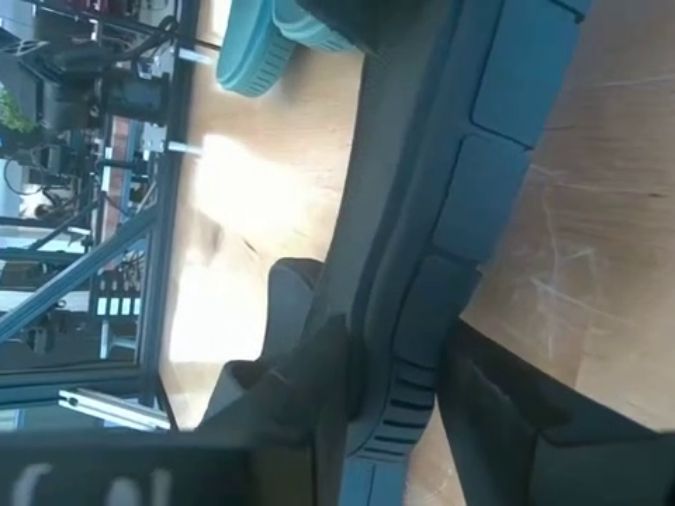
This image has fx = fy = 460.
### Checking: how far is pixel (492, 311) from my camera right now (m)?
0.139 m

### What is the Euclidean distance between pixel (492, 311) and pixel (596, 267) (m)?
0.035 m

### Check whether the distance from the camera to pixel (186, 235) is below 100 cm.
yes

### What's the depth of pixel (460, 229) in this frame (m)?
0.086 m

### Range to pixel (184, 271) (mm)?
511 mm

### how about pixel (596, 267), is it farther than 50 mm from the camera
yes

